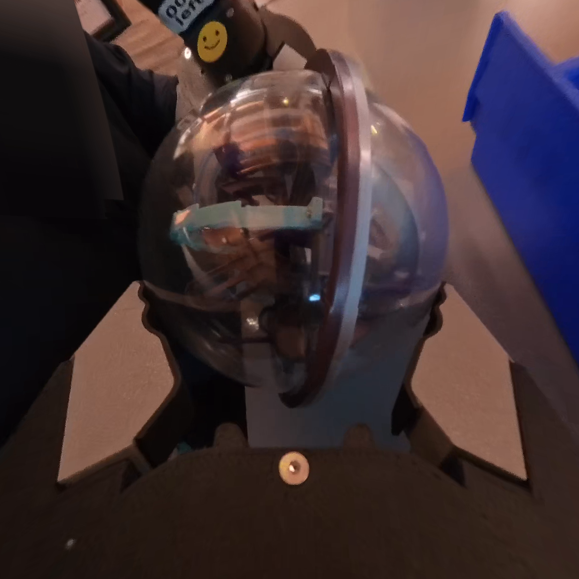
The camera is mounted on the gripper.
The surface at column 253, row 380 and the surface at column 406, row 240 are 83 mm apart.
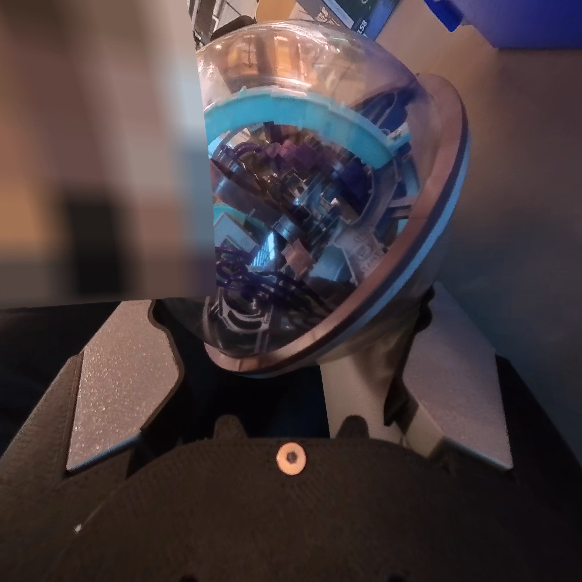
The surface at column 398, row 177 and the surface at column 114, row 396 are 105 mm apart.
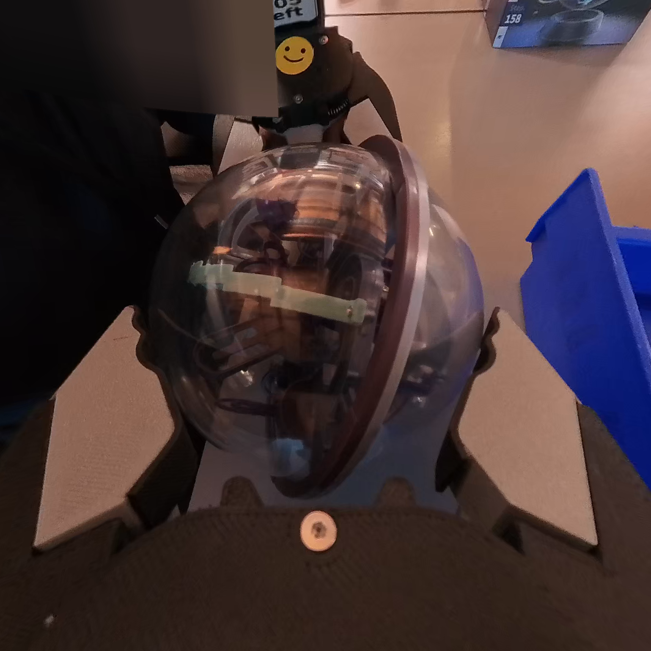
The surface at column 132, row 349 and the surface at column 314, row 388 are 58 mm apart.
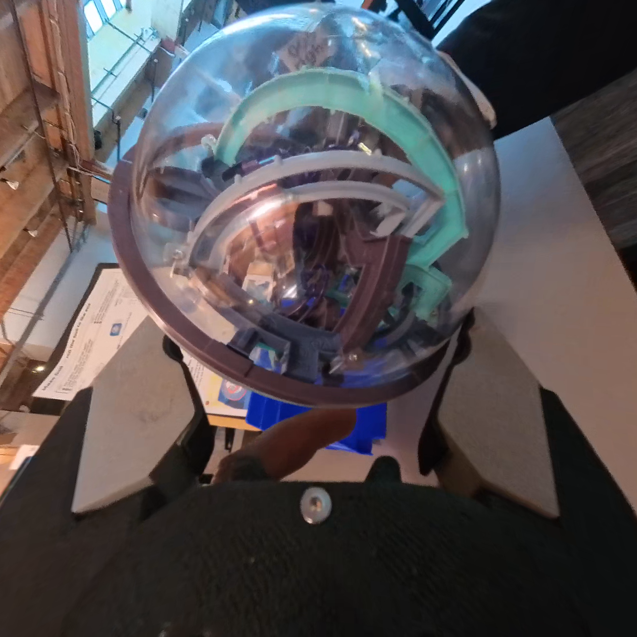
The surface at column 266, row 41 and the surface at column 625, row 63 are 280 mm apart.
